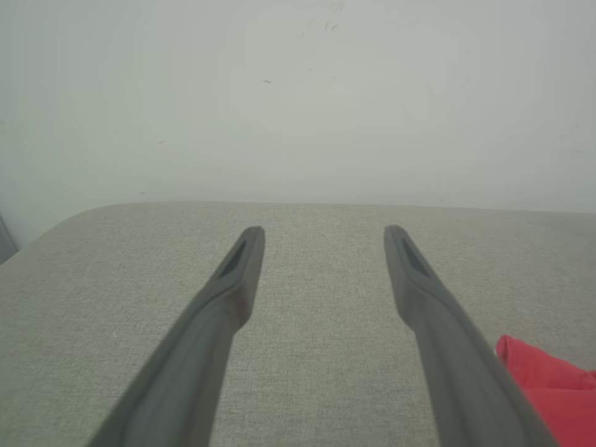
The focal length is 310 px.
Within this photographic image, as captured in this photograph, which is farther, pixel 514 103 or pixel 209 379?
pixel 514 103

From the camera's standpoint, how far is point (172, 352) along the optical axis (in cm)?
6.7

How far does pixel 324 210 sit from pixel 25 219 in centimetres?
71.2

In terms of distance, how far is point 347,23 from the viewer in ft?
1.609

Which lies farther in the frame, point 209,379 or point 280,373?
point 280,373

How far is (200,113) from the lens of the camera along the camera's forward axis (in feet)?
1.919

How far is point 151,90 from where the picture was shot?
1.874ft

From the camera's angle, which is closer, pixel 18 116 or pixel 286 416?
pixel 286 416

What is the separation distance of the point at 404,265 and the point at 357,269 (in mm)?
253

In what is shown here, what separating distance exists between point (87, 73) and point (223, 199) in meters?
0.324

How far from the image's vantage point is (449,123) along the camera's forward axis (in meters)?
0.557

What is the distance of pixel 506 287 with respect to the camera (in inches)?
11.59

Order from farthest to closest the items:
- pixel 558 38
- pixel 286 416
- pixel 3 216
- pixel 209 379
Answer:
pixel 3 216 → pixel 558 38 → pixel 286 416 → pixel 209 379

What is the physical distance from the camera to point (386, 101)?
546 mm

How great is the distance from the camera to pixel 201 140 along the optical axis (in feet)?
2.005

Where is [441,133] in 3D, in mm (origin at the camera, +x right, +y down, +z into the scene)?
(285, -181, 567)

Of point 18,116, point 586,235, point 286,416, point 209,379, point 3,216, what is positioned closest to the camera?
point 209,379

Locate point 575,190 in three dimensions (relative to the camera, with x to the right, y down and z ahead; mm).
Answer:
(632, -75, 607)

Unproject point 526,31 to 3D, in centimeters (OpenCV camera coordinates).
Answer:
(40.5, -34.4, 47.1)

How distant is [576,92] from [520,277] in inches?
18.97

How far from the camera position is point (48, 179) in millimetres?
680

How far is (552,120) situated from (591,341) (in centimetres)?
50.7

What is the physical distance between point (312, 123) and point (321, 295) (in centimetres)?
38.5
